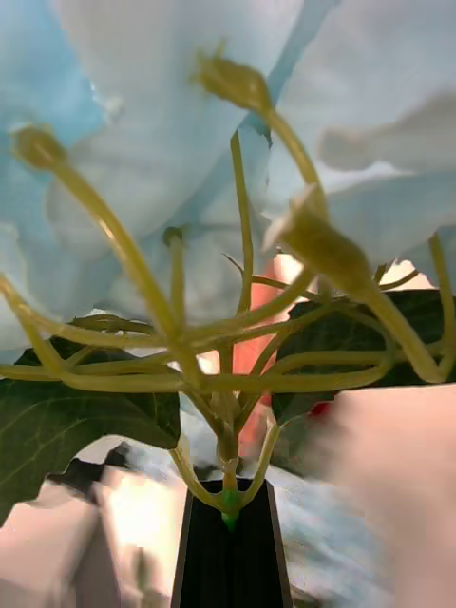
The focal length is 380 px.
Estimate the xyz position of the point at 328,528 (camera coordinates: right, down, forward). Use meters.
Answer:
(0.082, 0.176, 0.291)

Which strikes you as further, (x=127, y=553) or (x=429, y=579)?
(x=127, y=553)

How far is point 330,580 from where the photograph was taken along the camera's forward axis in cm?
26.8

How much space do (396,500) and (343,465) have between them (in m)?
0.06

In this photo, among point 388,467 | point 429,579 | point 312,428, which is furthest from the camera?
point 312,428

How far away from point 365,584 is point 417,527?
0.06 meters

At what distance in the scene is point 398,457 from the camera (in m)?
0.32

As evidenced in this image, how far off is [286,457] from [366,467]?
10.2cm

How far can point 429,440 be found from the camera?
30.3 cm

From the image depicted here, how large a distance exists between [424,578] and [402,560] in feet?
0.06

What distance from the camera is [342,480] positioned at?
0.36 metres

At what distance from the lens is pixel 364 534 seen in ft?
0.97

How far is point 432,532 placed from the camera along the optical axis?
0.912 feet

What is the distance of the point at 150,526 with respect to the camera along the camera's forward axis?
2.058ft

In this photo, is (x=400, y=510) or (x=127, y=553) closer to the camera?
(x=400, y=510)

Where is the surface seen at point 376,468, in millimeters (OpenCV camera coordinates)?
(137, 147, 332)

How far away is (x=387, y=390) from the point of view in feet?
1.15

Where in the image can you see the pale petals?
[171, 143]
